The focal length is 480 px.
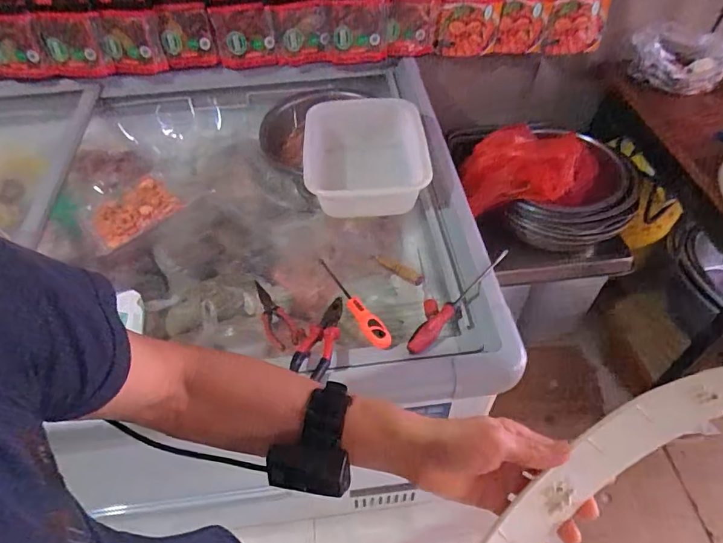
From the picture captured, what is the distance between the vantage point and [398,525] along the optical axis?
1.252m

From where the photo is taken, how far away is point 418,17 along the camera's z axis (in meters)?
1.230

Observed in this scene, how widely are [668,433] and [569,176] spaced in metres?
0.838

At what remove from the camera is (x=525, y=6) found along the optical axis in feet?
3.992

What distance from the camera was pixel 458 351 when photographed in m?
0.749

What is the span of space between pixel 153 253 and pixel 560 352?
4.094 feet

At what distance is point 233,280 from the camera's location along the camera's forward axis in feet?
3.443

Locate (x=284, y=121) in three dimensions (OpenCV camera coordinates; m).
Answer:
(-0.214, -0.416, 1.327)

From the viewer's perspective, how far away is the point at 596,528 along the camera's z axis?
1281 millimetres

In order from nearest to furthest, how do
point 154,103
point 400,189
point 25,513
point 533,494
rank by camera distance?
point 25,513 → point 533,494 → point 400,189 → point 154,103

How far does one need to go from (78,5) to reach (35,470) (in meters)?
1.214

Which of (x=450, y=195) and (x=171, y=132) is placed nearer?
(x=450, y=195)

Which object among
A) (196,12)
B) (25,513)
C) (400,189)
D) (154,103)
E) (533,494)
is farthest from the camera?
(154,103)

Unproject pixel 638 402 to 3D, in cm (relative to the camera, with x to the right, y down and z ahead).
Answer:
(21.6, 10.2, 37.3)

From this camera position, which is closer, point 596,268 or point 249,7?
point 249,7

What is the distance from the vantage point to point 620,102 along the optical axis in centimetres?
136.2

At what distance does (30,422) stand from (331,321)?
1.777ft

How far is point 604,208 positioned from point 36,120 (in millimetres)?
1468

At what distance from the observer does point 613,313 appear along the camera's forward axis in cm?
152.8

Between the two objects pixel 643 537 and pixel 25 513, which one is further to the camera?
pixel 643 537

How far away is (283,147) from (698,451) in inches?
56.49

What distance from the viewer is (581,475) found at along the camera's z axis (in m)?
0.397

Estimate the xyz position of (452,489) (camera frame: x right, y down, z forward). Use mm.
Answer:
(80, 192, 422)
